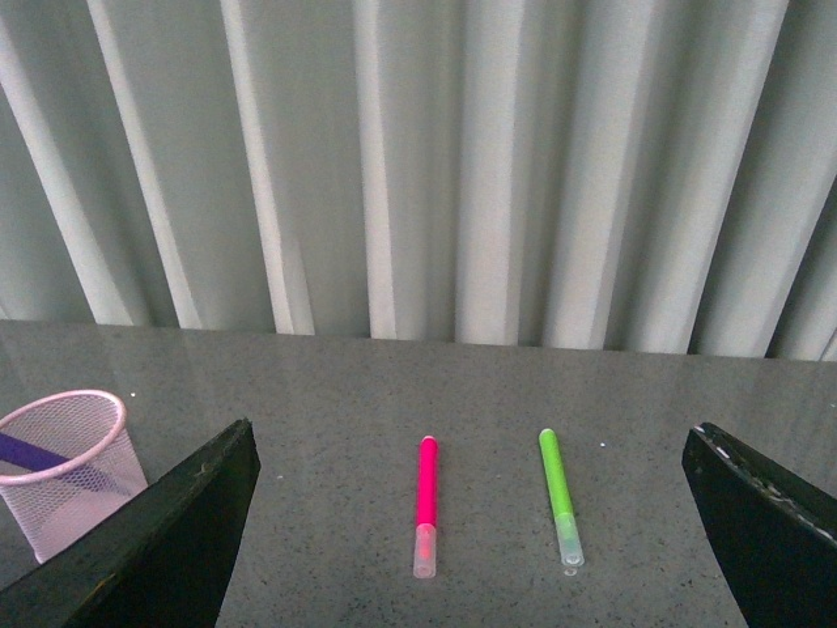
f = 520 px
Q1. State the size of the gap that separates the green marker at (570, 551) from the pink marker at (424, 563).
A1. 9 centimeters

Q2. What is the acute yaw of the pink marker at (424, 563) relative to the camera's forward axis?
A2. 3°

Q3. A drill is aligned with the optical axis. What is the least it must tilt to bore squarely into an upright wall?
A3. 28°

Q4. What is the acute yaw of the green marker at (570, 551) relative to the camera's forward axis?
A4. 3°

